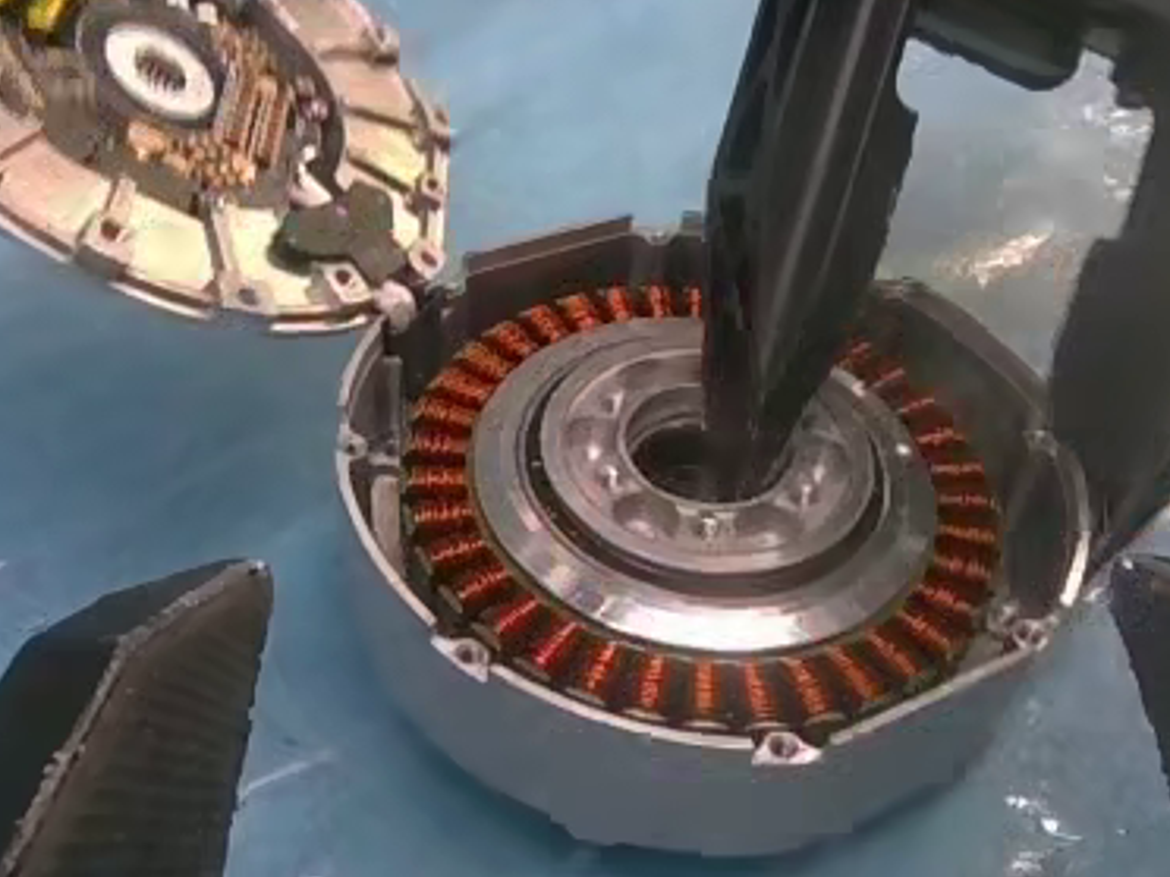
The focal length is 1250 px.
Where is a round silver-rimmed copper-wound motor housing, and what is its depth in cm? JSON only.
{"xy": [687, 671], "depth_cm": 13.8}
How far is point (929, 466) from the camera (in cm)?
16.0
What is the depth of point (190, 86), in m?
0.173
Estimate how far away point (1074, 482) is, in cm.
15.5
